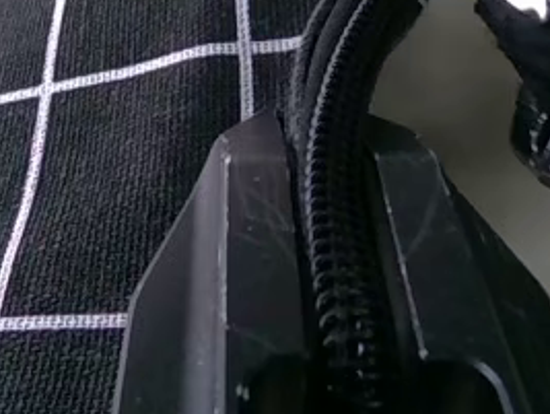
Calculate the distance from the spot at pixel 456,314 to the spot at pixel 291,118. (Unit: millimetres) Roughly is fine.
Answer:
The direct distance between the spot at pixel 456,314 and the spot at pixel 291,118 works out to 30 mm.
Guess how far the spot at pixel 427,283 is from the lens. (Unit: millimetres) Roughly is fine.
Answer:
The range from the camera to the spot at pixel 427,283 is 66 mm.
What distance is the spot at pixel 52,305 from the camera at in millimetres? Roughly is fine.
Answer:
The camera is separated from the spot at pixel 52,305 by 103 mm.
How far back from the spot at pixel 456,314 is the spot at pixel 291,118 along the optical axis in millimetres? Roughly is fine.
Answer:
Relative to the camera, the spot at pixel 291,118 is deeper than the spot at pixel 456,314 by 21 mm.
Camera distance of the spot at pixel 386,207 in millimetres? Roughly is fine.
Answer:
The depth of the spot at pixel 386,207 is 73 mm.
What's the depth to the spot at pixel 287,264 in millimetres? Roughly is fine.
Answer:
The spot at pixel 287,264 appears at a camera distance of 66 mm.
